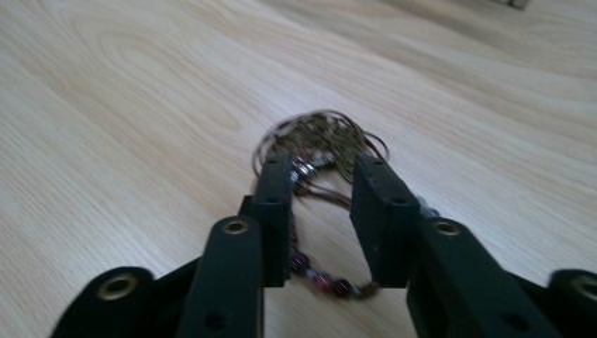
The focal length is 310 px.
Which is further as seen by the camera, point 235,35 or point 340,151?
point 235,35

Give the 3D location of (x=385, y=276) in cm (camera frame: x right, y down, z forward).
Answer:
(2.3, 2.8, 7.9)

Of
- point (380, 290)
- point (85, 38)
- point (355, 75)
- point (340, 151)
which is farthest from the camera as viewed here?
point (85, 38)

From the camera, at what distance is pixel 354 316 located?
12.0 cm

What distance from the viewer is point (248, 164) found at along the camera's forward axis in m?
0.15

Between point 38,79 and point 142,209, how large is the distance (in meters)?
0.12

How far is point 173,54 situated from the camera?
0.19m

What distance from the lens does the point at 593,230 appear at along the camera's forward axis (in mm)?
128

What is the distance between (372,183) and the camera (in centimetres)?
8.4

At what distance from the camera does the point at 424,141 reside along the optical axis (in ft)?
0.50

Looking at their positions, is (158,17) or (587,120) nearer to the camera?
(587,120)

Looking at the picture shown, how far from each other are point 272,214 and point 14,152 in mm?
172

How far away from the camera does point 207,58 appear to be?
0.18 m

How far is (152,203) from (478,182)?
6.01 inches

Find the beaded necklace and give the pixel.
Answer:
(321,144)

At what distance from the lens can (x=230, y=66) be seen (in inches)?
7.10

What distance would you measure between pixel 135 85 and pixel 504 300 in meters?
0.20

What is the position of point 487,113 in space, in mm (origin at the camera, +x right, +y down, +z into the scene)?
(97, -28, 156)
